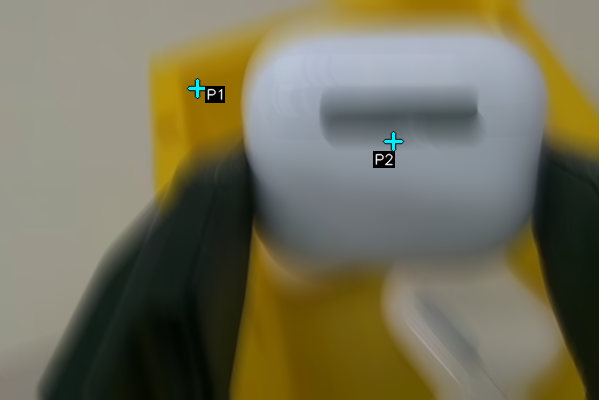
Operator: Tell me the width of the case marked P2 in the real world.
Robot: Just about 5 cm.
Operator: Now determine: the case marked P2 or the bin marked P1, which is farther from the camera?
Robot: The bin.
